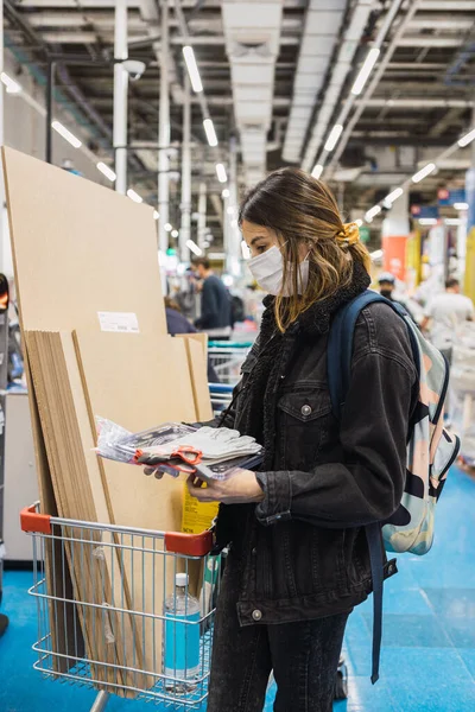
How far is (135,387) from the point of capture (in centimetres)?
237

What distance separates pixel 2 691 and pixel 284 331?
218 cm

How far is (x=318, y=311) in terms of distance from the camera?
153cm

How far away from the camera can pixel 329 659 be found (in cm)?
159

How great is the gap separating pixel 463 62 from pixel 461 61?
41 cm

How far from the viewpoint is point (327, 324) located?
1533 millimetres

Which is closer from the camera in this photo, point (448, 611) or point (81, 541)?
point (81, 541)

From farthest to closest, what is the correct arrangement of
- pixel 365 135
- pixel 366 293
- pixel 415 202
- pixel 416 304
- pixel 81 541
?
pixel 415 202, pixel 365 135, pixel 416 304, pixel 81 541, pixel 366 293

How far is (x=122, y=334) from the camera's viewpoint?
7.75 feet

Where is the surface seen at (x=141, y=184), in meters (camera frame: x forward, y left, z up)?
(31.34, 3.95, 7.09)

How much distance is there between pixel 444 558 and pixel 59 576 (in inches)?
127

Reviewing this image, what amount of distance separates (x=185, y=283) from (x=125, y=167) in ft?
15.7

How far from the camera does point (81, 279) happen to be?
231 cm

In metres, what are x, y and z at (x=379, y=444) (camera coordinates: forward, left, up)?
(1.42, -0.27, -0.17)

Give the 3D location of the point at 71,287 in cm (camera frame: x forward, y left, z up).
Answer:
(224, 49, 20)

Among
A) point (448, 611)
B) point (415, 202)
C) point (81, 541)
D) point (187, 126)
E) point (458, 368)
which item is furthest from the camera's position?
point (415, 202)

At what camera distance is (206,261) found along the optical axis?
32.6 ft

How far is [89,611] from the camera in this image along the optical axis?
2.03 meters

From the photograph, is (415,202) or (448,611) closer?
(448,611)

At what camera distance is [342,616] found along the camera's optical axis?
1.59 meters

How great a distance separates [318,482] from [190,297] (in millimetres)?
11227

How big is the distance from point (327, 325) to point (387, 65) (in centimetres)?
1709
